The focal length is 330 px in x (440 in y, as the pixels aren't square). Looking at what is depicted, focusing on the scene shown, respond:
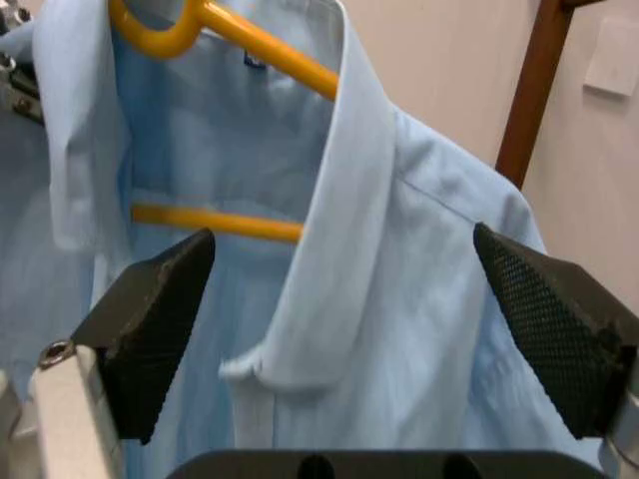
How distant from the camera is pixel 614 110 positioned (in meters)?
0.64

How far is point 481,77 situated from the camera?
0.64 m

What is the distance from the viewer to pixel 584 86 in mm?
646

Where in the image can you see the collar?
[339, 248]

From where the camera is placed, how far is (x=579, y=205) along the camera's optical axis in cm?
68.5

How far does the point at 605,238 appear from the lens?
0.70 meters

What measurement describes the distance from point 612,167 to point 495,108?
27.0 centimetres

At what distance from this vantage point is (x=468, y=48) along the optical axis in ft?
2.08

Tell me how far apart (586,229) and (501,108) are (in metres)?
0.28

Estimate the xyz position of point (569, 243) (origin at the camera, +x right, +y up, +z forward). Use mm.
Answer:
(557, -3, 706)

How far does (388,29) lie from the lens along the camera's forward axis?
63.3 cm

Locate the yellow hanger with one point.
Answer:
(225, 222)

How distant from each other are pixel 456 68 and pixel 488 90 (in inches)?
2.88

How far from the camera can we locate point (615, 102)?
2.112 feet

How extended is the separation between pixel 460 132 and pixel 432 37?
151 millimetres

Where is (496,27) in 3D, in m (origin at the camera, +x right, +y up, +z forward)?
(0.348, 0.311, 0.620)
